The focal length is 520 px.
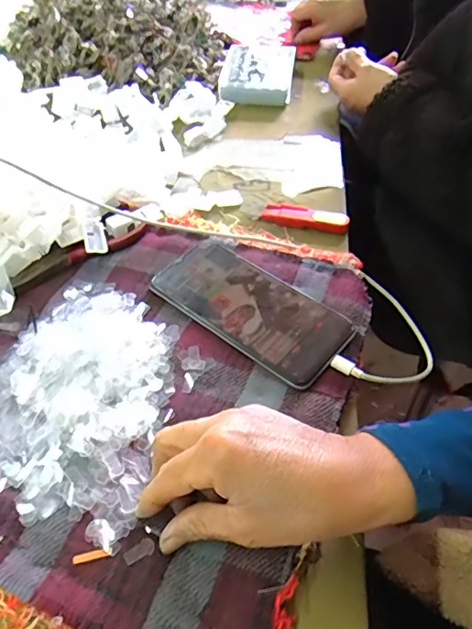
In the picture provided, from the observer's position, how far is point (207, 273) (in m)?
0.437

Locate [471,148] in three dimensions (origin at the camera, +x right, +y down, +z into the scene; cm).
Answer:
(22.9, -16.1, 49.7)

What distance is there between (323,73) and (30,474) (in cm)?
68.1

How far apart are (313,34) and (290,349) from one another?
633 mm

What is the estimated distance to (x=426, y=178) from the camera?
52.8cm

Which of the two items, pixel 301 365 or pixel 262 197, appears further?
pixel 262 197

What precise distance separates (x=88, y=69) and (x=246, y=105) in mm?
205

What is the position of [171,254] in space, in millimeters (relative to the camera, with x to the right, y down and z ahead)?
(-57, -53, 463)

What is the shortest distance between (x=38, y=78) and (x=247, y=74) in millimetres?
266

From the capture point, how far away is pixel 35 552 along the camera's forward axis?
30.3 centimetres

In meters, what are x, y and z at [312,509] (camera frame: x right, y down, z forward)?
(0.038, 0.097, 0.260)

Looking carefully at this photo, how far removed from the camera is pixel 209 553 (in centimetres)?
30.0

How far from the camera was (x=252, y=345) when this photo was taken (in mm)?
388

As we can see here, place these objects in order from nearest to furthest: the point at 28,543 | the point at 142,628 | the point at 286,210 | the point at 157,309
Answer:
the point at 142,628 < the point at 28,543 < the point at 157,309 < the point at 286,210

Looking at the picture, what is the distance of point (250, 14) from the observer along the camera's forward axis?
0.896 metres

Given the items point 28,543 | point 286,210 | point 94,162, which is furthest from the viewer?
point 94,162

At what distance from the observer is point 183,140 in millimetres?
623

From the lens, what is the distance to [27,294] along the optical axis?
437mm

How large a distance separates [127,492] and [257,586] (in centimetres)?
9.5

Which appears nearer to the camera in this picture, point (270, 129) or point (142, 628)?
point (142, 628)

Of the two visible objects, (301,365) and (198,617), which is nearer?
(198,617)

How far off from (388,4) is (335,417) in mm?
646

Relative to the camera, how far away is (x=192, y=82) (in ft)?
2.245
